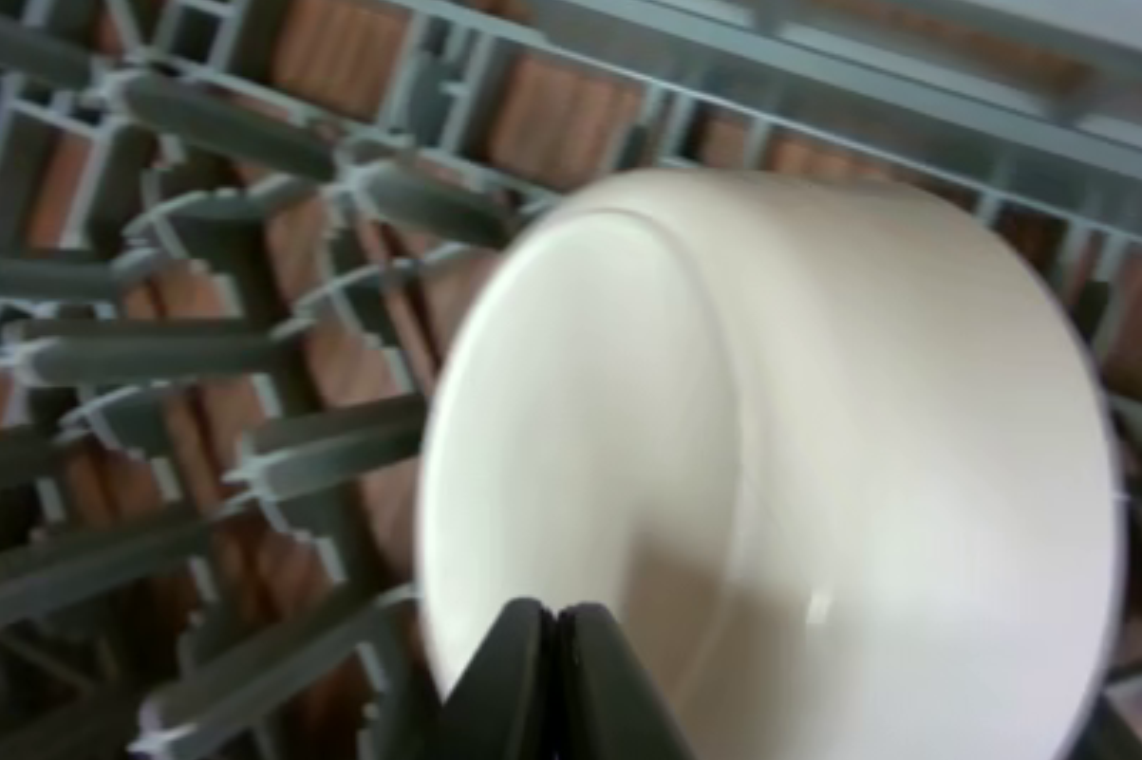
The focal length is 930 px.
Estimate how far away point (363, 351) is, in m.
0.252
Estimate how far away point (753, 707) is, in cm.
11.1
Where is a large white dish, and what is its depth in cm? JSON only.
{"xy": [767, 448], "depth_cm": 11.2}
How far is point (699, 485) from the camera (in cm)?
11.8
